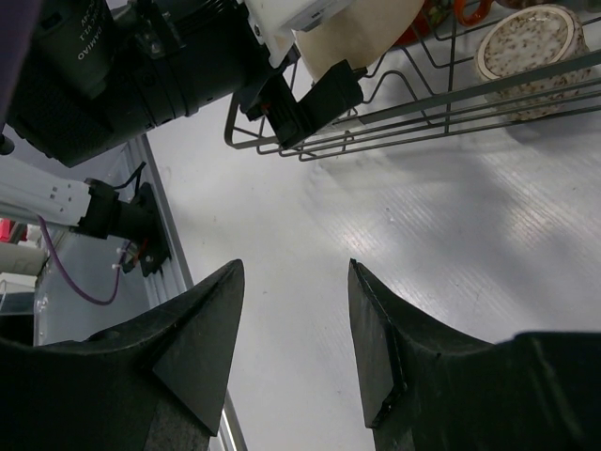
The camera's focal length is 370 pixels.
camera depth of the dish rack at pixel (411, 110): 25.1 centimetres
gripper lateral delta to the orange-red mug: right 15.3 centimetres
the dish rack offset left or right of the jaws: right 7.5 centimetres
